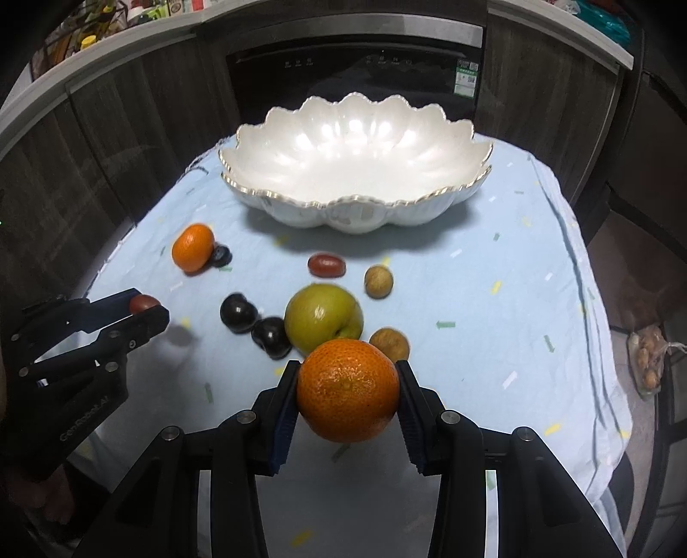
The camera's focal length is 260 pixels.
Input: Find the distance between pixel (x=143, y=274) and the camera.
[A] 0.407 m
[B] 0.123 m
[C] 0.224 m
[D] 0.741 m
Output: C
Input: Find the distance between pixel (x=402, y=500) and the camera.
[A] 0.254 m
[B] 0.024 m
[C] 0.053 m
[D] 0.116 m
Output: D
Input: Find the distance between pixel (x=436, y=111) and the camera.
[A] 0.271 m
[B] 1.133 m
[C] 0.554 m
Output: A
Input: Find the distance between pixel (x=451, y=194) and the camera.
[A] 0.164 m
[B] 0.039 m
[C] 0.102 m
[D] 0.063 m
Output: A
